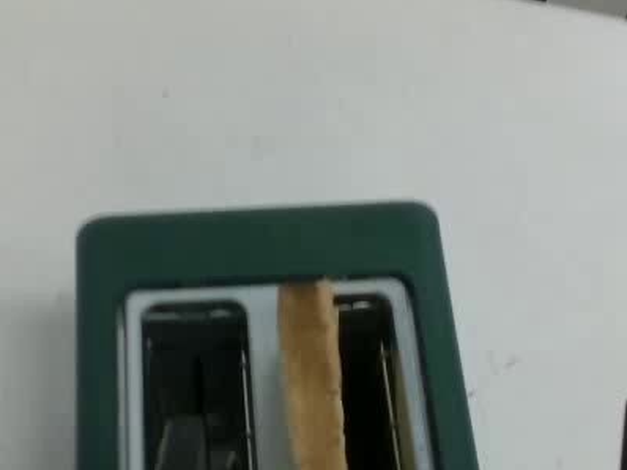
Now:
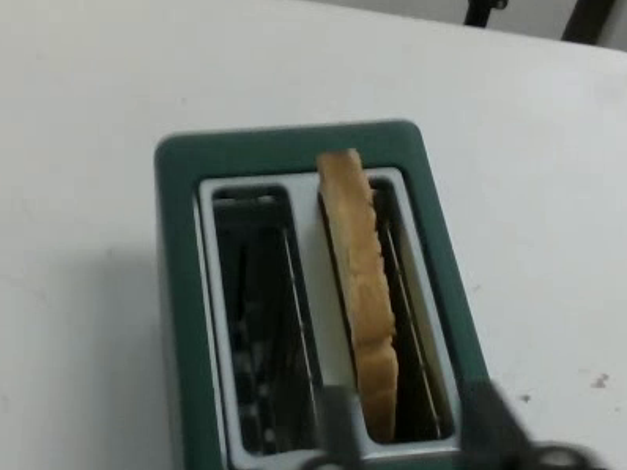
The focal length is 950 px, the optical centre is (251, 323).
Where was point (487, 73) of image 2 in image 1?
[547, 66]
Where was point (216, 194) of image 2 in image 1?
[150, 309]
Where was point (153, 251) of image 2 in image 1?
hidden
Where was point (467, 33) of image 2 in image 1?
[525, 11]
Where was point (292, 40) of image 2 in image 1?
[307, 18]
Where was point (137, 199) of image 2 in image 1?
hidden
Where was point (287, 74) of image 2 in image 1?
[297, 64]
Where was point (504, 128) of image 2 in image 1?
[563, 142]
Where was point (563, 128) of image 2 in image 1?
out of view
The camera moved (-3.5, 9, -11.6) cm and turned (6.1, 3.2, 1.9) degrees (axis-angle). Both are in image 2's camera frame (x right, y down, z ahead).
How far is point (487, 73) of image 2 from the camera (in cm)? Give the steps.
Same point in image 1: (547, 66)
Lens distortion: small
Corrected for the turn = (547, 66) rotated by (-6.1, -3.2, -1.9) degrees = (477, 167)
Disparity in y = 167 − 73 = 94 px
Pixels from centre = 167 − 323 = -156 px
Depth = (focal length × move down − pixels from centre × move ahead) / disparity = (950 × 9 − (-156) × (-11.6)) / 94 = (8550 − 1809.6) / 94 = 6740.4 / 94 = 71.7 cm
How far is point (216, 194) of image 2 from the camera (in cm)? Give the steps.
Same point in image 1: (150, 309)
Lens distortion: small
Corrected for the turn = (150, 309) rotated by (-6.1, -3.2, -1.9) degrees = (97, 415)
Disparity in y = 415 − 194 = 221 px
Pixels from centre = 415 − 323 = 92 px
Depth = (focal length × move down − pixels from centre × move ahead) / disparity = (950 × 9 − 92 × (-11.6)) / 221 = (8550 − (-1067.2)) / 221 = 9617.2 / 221 = 43.5 cm
